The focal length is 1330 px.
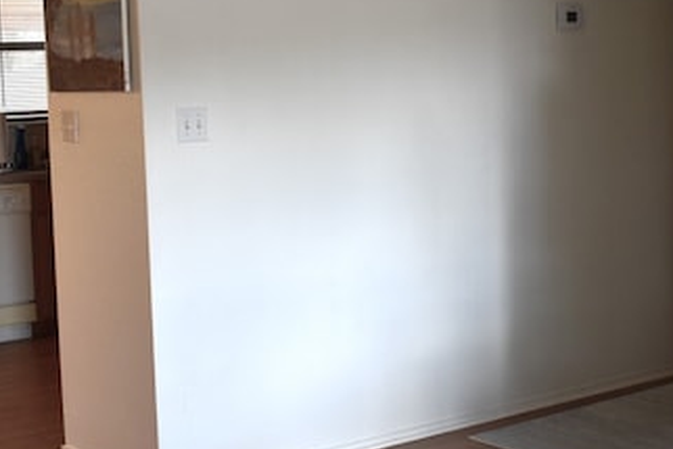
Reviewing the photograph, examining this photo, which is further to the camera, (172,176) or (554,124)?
(554,124)

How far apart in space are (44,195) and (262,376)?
121 inches

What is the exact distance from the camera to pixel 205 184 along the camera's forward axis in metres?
4.37

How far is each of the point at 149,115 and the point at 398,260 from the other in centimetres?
114

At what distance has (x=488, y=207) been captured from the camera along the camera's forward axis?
510 centimetres

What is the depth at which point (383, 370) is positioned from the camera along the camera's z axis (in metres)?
4.85

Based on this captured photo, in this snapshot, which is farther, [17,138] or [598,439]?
[17,138]

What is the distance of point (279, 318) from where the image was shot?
15.0 ft

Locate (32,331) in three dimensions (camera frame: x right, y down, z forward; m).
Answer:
(-1.65, 0.58, 7.25)

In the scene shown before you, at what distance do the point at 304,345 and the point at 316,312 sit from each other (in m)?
0.12

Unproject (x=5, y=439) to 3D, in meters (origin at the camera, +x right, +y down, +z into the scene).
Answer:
(-1.28, 0.83, 5.18)

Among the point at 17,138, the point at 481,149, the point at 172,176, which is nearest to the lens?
the point at 172,176

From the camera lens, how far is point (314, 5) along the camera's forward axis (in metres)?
4.56

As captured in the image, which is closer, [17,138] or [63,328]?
[63,328]

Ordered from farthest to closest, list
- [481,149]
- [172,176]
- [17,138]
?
[17,138] > [481,149] > [172,176]

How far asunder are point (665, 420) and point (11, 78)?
14.5ft

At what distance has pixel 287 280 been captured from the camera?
15.0 feet

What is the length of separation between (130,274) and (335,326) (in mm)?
774

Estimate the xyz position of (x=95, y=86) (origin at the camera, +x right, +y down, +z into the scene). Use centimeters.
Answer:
(-80, -46, 441)

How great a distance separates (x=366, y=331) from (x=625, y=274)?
1353 millimetres

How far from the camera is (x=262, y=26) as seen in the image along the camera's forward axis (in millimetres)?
4446

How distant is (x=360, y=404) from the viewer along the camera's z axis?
4.80 metres

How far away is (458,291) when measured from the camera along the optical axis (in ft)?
16.5
